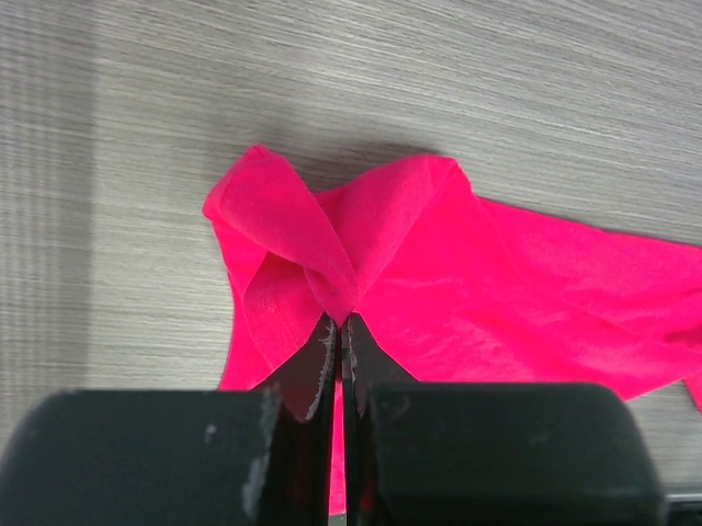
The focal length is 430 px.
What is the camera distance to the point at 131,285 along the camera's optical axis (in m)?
0.269

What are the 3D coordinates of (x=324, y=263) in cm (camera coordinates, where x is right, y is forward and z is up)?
(-1.0, 15.8, 0.1)

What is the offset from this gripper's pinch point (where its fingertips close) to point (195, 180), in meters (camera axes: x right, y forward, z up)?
(-0.089, 0.105, 0.069)

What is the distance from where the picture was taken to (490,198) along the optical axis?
0.300 metres

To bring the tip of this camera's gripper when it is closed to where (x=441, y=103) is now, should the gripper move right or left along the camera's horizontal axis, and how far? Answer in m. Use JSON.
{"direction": "right", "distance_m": 0.059}

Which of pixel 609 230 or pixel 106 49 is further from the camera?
pixel 609 230

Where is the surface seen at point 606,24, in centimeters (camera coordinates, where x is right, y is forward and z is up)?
(16.3, 27.3, 15.5)

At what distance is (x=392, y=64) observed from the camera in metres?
0.254

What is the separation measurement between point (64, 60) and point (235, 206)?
0.121 m

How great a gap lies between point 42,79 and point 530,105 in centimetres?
28.5

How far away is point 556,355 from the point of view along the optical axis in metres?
0.355

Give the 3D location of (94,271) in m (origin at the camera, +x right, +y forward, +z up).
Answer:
(-0.157, 0.261, -0.004)

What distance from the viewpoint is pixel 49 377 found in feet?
0.919

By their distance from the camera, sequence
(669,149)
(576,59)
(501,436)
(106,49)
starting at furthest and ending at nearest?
1. (669,149)
2. (576,59)
3. (106,49)
4. (501,436)

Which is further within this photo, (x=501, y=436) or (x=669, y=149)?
(x=669, y=149)

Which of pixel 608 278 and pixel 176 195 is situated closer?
pixel 176 195

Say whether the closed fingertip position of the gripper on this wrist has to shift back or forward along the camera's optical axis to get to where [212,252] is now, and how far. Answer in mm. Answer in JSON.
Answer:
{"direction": "forward", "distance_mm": 123}

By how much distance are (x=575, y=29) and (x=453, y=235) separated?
0.150m

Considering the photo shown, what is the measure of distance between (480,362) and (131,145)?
28.7 cm

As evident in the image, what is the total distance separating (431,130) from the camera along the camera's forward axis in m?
0.274

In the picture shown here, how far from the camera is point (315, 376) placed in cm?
8.7

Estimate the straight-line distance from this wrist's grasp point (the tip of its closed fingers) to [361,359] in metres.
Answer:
0.053

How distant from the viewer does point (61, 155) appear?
0.235 m

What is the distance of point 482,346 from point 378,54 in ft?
0.729

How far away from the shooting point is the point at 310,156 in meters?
0.264

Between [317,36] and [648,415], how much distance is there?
0.462 metres

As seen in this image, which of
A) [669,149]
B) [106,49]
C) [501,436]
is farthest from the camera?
[669,149]
